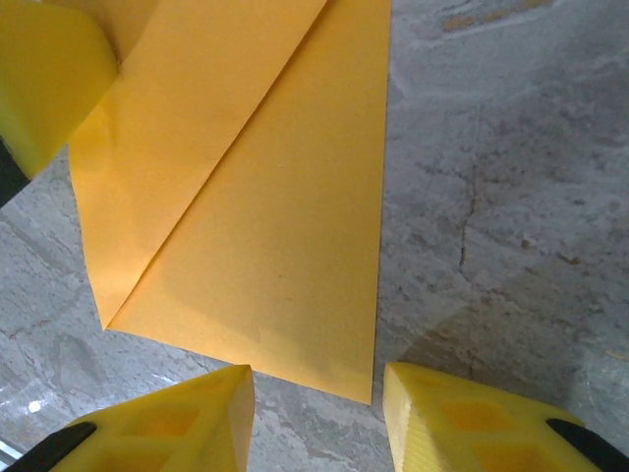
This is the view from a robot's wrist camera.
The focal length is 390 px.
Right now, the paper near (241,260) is 0.04 meters from the gripper tips.
